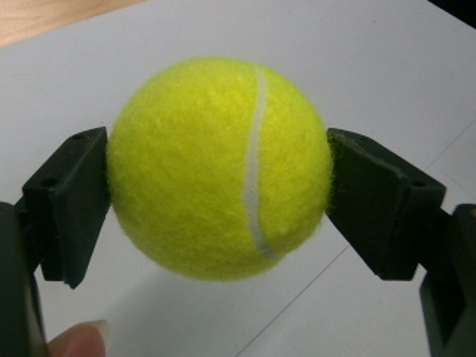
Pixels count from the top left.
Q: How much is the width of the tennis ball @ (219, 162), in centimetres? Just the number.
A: 6.8
